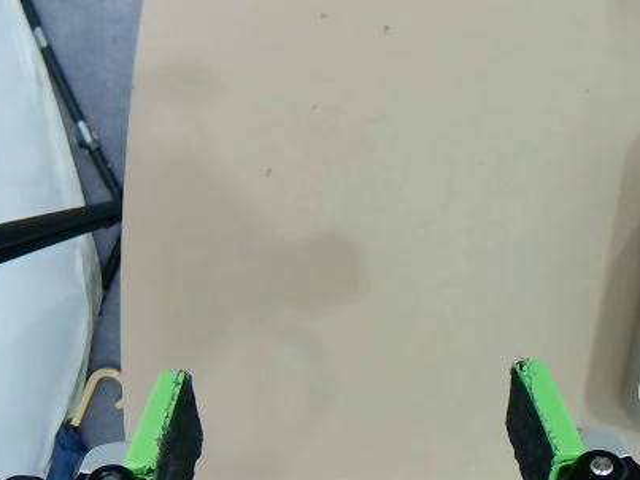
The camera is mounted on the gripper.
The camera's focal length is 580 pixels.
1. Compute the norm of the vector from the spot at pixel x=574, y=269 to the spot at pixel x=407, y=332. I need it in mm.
Approx. 103 mm.
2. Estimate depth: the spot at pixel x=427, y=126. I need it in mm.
Approx. 294 mm.
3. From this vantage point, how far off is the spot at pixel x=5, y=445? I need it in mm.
Approx. 861 mm.
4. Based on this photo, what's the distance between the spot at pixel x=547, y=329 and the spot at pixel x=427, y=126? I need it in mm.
Approx. 135 mm.
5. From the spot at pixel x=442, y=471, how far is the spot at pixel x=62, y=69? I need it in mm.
Approx. 1189 mm.
